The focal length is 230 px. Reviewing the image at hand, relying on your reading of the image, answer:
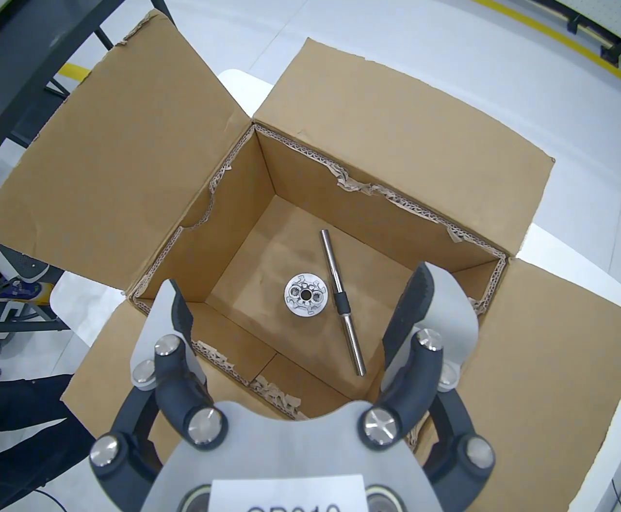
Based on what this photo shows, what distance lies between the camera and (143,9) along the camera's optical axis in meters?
1.218

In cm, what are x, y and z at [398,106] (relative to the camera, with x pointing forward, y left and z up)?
(24.6, -10.2, 16.0)

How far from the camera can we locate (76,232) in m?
0.186

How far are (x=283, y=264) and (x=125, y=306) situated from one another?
0.694 feet

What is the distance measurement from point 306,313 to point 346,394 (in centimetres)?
13.8

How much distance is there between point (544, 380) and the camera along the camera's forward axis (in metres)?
0.184

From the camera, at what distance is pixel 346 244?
1.248 feet

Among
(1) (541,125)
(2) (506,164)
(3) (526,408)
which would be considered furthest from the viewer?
(1) (541,125)

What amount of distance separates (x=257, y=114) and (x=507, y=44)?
188.9 cm

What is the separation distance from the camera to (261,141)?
28.1 cm

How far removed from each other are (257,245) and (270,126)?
191mm

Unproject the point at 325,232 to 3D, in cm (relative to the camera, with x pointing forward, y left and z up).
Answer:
(37.4, -3.4, 3.4)

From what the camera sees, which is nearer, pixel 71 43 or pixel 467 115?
pixel 467 115

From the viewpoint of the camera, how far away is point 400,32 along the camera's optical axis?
49.42 inches

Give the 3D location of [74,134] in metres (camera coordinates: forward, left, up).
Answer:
(0.164, 0.171, 0.091)

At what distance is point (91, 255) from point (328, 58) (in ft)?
1.063

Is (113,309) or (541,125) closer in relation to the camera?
(113,309)

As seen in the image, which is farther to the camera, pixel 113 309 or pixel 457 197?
pixel 113 309

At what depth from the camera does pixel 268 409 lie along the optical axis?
0.651 feet

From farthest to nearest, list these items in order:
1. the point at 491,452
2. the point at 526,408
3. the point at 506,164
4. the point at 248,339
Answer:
1. the point at 248,339
2. the point at 506,164
3. the point at 526,408
4. the point at 491,452

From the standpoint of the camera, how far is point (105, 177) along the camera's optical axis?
7.38 inches

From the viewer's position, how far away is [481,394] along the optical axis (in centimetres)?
19.2

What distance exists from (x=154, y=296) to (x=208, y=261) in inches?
3.40
